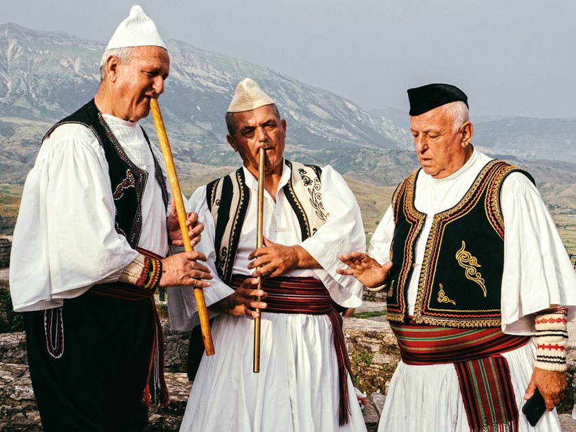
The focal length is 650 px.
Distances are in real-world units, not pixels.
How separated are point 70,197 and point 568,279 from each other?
88.5 inches

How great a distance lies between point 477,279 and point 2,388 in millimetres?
2983

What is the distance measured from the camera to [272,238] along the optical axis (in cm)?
381

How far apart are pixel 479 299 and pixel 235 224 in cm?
141

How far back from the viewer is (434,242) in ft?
10.6

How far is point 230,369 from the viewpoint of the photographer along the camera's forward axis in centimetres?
365

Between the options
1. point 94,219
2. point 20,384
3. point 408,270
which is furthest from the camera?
point 20,384

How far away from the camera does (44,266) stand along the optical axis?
2746mm

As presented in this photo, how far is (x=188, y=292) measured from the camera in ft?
12.1

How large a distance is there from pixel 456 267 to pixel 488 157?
68cm

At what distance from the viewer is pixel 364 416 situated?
13.9ft

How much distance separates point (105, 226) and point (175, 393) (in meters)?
1.84

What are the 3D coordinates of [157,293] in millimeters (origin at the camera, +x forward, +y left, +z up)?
(9062, 1809, -1076)

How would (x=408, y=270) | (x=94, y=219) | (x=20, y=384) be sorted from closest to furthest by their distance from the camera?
(x=94, y=219) → (x=408, y=270) → (x=20, y=384)

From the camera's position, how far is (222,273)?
3744 mm

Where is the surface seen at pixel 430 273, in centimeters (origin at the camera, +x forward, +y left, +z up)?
(321, -70, -28)

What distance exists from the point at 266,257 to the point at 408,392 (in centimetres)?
101

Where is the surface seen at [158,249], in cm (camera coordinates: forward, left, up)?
(328, 65, -17)

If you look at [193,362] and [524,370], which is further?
[193,362]

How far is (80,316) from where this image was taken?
2.93 m

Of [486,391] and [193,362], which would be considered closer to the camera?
[486,391]

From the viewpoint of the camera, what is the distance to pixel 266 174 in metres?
3.91

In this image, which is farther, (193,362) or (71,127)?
(193,362)
